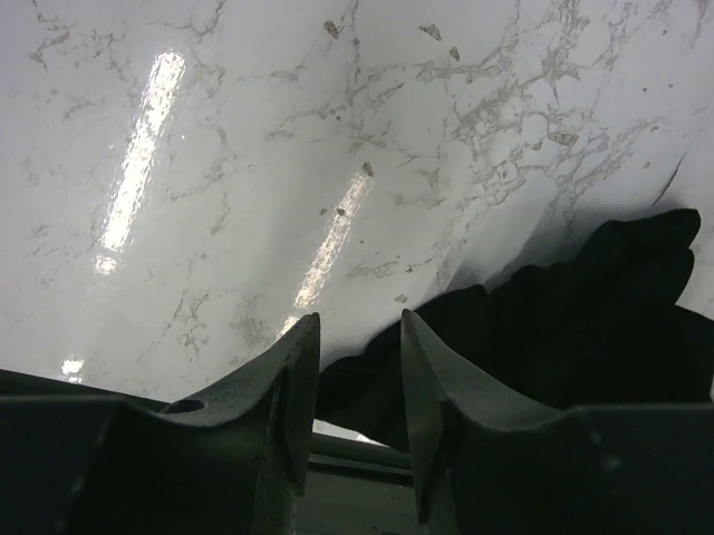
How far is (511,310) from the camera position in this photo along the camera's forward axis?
1.050 feet

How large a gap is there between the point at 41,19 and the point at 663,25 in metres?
0.384

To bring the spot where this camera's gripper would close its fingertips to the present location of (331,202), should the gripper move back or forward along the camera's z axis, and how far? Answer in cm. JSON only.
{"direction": "forward", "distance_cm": 14.4}

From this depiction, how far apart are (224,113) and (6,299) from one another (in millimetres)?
177

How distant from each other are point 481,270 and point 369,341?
105mm

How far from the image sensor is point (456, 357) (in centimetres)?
10.6

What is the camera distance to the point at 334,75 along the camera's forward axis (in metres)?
0.262

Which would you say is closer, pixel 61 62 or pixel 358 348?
pixel 61 62

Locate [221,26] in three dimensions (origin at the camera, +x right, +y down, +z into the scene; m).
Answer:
(-0.078, -0.133, 0.238)

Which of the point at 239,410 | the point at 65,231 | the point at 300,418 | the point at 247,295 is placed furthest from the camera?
the point at 247,295

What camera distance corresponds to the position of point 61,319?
27.9cm

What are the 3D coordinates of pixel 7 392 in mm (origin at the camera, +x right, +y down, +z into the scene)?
(-239, 83, 290)

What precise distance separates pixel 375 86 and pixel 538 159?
5.31 inches

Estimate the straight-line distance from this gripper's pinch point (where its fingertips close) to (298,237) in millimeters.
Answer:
159

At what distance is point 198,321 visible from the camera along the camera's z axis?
304mm

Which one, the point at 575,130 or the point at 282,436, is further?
the point at 575,130

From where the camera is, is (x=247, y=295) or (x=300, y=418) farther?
(x=247, y=295)

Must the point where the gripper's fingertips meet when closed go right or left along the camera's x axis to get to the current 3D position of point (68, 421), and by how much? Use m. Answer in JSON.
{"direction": "left", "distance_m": 0.021}

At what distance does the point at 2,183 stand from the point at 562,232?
1.247ft

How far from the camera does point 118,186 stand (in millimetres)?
257

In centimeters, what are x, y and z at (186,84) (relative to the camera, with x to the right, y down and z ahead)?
(-10.0, -10.4, 24.5)

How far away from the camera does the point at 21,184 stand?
24.4 centimetres

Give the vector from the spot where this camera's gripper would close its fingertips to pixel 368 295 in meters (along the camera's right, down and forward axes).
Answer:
(0.006, 0.002, 0.181)

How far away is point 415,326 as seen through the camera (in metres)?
0.133

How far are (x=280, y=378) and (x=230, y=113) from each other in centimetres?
21.1

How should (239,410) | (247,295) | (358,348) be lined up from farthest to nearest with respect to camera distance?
(358,348), (247,295), (239,410)

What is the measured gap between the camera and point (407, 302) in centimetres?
34.1
